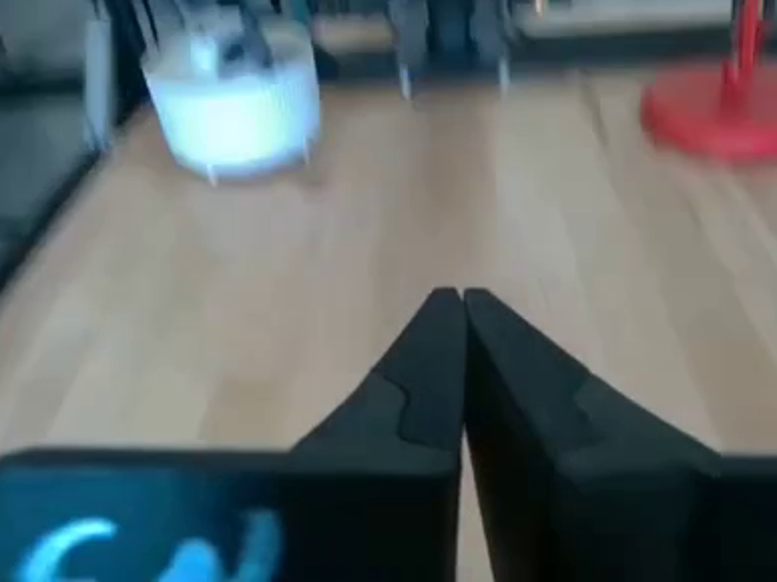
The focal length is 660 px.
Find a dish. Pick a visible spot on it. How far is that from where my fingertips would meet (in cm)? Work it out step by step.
Where the fingertips would meet: pixel (462, 333), depth ≈ 10.9 cm
Dish: pixel (229, 97), depth ≈ 51.1 cm
Forward = object depth − fingertip depth = 51.1 − 10.9 = 40.2 cm
Right of the fingertips ≈ -14.2 cm
Down from the fingertips ≈ -11.6 cm
Distance = √(forward² + right² + down²) = √(40.2² + (-14.2)² + (-11.6)²) = 44.2 cm
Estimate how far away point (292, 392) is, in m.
0.39
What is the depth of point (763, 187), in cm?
50.5
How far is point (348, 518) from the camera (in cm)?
3.5
